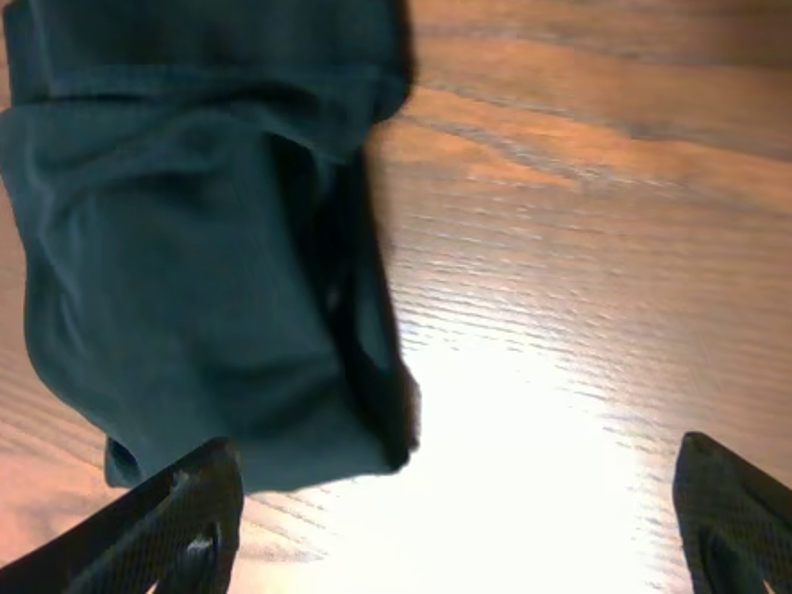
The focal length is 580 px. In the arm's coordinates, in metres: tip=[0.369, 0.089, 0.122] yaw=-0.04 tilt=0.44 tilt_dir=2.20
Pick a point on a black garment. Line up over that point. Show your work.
Black garment: at (211, 68)
Spot straight below the gripper: (554, 332)
Gap right in the image: about -0.139 m
Gap up in the image: about 0.105 m
Image right, in the arm's axes = (cos(yaw), sin(yaw)) = (cos(-0.04), sin(-0.04)) = (0.999, -0.040)
Image up, in the arm's axes = (-sin(yaw), cos(yaw)) = (0.040, 0.999)
Move = gap right * image right + gap up * image up = -0.139 * (0.999, -0.040) + 0.105 * (0.040, 0.999) = (-0.135, 0.110) m
Goal = tip + move = (0.369, 0.089) + (-0.135, 0.110) = (0.234, 0.199) m
Distance to move = sqrt((-0.135)^2 + 0.110^2) = 0.174 m
Already lined up (within 0.02 m)? 0.174 >= 0.02, so no
